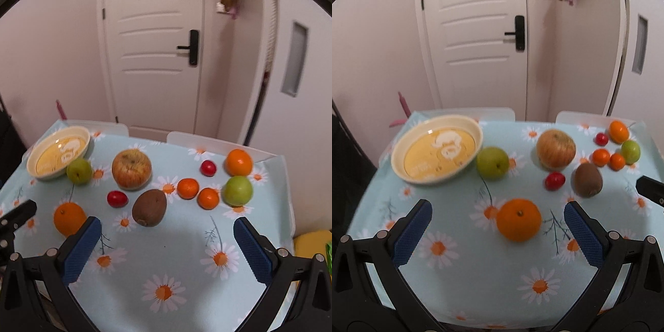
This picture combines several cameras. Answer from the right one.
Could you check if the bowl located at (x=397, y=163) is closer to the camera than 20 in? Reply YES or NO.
YES

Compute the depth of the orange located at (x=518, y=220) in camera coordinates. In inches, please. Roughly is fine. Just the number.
7

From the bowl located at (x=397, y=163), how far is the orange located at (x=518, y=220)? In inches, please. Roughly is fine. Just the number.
10

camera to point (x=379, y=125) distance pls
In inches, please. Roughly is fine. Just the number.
26

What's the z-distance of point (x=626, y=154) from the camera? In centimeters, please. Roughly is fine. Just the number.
25

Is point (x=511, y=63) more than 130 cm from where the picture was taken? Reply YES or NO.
NO

